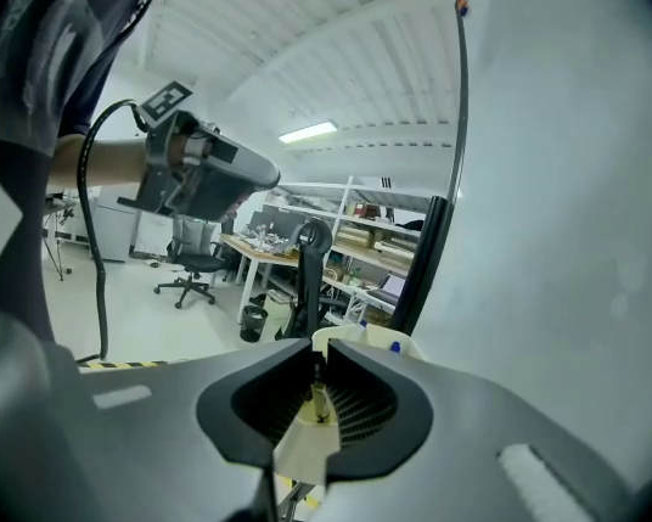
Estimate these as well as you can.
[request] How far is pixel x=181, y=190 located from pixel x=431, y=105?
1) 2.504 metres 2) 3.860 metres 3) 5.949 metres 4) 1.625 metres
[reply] 1
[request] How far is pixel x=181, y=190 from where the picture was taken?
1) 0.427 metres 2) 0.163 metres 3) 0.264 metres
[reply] 2
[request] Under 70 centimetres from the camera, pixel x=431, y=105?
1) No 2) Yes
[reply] 1
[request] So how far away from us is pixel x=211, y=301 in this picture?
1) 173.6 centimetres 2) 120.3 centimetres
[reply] 1
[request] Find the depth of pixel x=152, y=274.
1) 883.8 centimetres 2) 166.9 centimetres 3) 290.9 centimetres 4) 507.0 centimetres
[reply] 2
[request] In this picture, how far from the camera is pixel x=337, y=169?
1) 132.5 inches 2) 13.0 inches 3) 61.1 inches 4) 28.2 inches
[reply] 1
